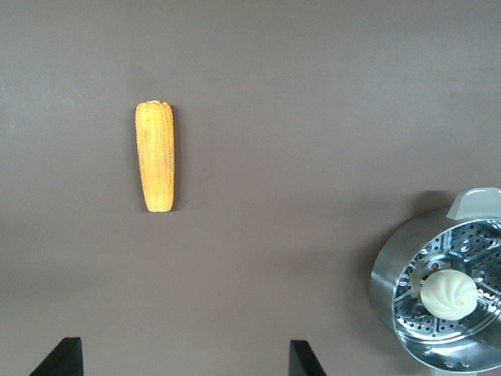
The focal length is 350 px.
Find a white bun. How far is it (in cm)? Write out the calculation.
Position in the image: (450, 294)
Endpoints: (425, 307), (473, 282)
Span in pixels = sqrt((473 - 425)^2 + (307 - 282)^2) = 54 px
Actual span: about 7.8 cm
Distance from the camera = focal length * actual span / span in pixels = 350 * 7.8 / 54 = 50.6 cm
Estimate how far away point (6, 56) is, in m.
0.49
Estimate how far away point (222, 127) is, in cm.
51.4
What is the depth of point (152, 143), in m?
0.48
